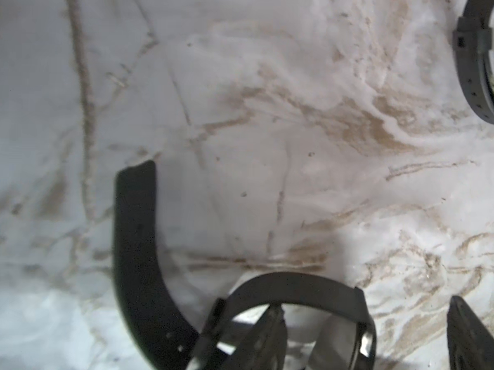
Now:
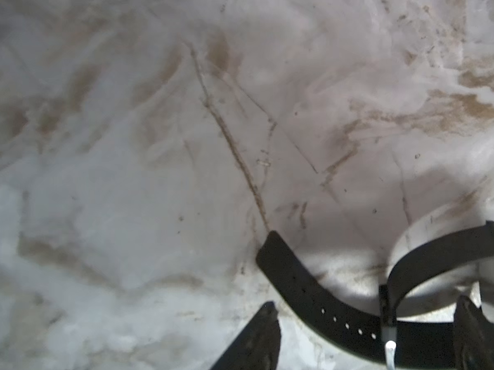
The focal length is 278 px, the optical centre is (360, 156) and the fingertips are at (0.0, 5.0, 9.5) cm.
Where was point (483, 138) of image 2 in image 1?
[377, 163]
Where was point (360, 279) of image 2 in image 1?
[195, 268]
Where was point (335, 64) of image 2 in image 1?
[259, 19]
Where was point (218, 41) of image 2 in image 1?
out of view
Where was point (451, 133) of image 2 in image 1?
[350, 146]
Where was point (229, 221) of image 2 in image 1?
[24, 131]
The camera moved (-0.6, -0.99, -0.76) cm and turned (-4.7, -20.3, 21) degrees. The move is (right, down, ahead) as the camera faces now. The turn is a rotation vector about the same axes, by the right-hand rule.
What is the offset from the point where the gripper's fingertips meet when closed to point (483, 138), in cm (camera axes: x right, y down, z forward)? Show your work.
In image 1: (377, 163)
Lens distortion: small
Corrected for the turn = (377, 163) rotated by (4.7, 20.3, -21) degrees = (478, 114)
Shift in y = 114 − 138 = -24 px
Pixels from centre = 114 − 156 = -42 px
Depth = (focal length × move down − pixels from centre × move ahead) / shift = (278 × (-0.99) − (-42) × (-0.76)) / (-24) = (-275.22 − 31.92) / (-24) = -307.14 / (-24) = 12.8 cm
Right of the camera = (x − centre x) × depth / focal length = (483 − 360) × 12.8 / 278 = 5.7 cm
Down from the camera = (y − centre y) × depth / focal length = (138 − 156) × 12.8 / 278 = -0.8 cm
From the fingertips = (right, down, depth) − fingertips = (5.7, -0.8, 12.8) − (0.0, 5.0, 9.5) = (5.7, -5.8, 3.3) cm
Between the fingers? no
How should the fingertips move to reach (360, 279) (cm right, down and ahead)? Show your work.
In image 1: (195, 268)
Lens distortion: small, but non-square pixels can throw off triangulation
Depth ≈ 12.3 cm
Right of the camera ≈ 0.0 cm
Down from the camera ≈ 5.1 cm
From the fingertips = (right, down, depth) − fingertips = (0.0, 5.1, 12.3) − (0.0, 5.0, 9.5) = (0.0, 0.1, 2.8) cm
Between the fingers? no
